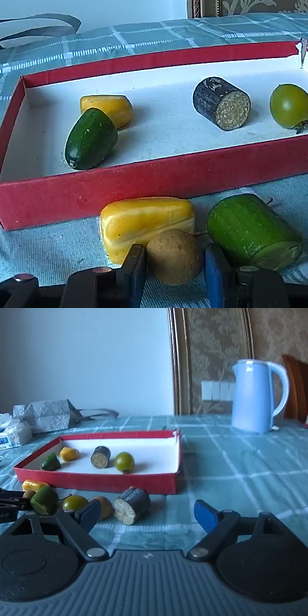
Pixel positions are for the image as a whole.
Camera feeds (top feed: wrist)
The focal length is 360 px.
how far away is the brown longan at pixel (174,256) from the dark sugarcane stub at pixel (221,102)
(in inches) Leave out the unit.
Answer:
6
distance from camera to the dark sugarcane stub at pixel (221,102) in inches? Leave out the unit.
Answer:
10
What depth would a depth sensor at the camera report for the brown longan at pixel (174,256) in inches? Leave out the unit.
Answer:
5
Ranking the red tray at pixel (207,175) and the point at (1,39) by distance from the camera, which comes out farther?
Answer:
point at (1,39)
